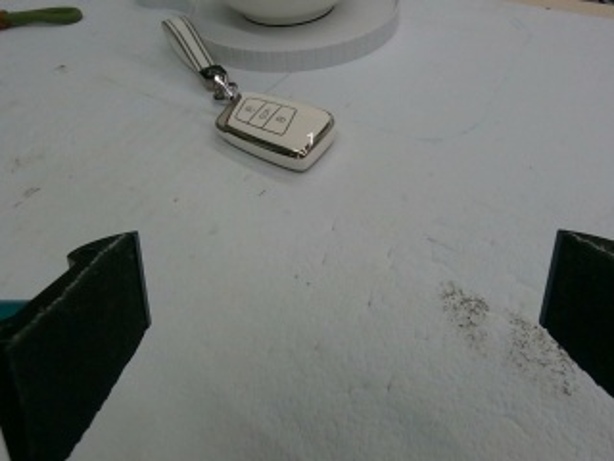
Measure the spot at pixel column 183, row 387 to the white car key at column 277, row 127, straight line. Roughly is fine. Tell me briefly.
Roughly 13 cm in a straight line.

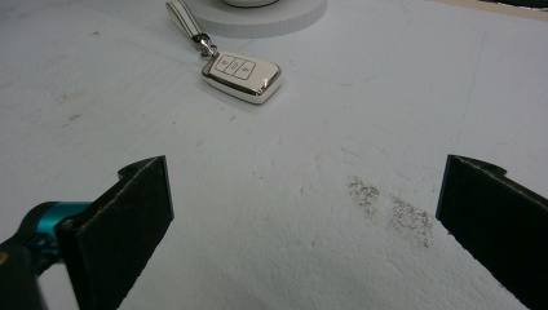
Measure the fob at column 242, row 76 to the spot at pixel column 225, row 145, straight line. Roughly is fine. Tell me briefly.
Roughly 6 cm in a straight line.

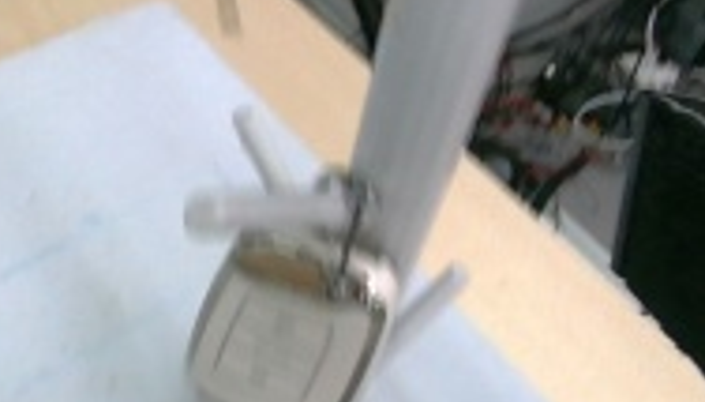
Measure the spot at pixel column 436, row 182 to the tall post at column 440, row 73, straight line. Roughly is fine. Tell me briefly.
Roughly 3 cm in a straight line.

